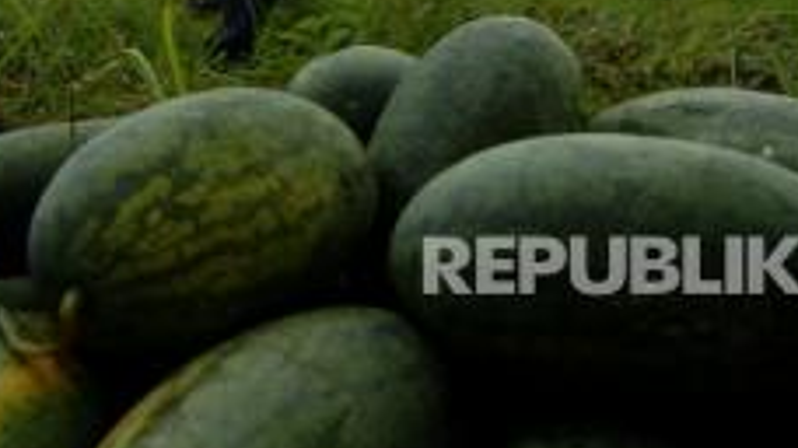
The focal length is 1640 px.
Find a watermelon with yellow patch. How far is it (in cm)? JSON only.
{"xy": [201, 222], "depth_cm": 103.3}
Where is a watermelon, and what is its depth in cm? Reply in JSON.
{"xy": [673, 302], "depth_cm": 94.9}
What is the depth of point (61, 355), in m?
1.062
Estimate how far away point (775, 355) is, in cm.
94.5
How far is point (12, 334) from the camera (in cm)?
105.7
